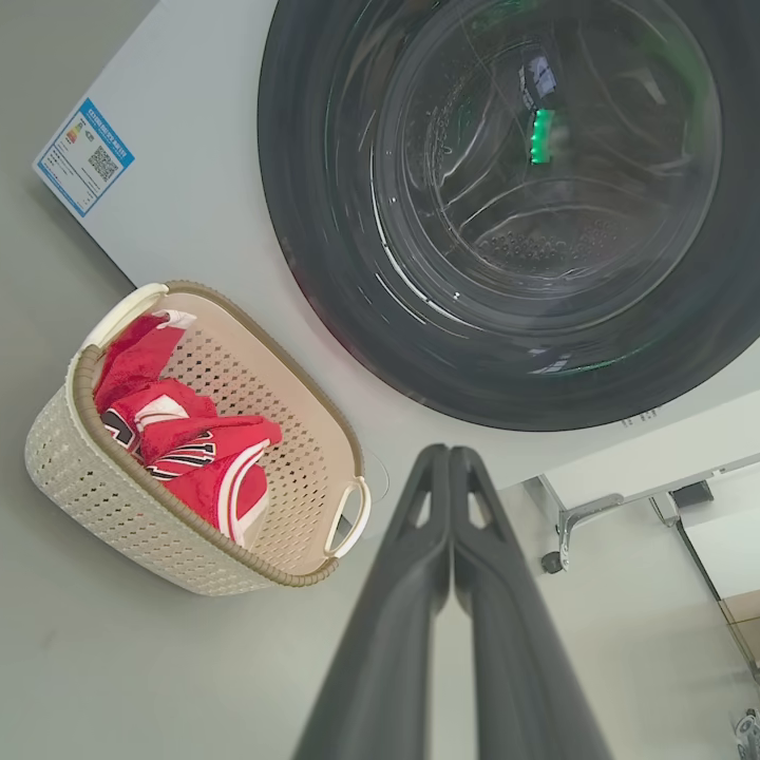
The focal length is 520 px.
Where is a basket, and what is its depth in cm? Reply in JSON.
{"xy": [112, 495], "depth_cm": 39.7}
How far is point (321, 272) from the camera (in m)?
0.501
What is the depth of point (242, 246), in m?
0.540
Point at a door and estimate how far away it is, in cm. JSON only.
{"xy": [556, 201], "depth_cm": 51.4}
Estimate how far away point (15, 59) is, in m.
0.537
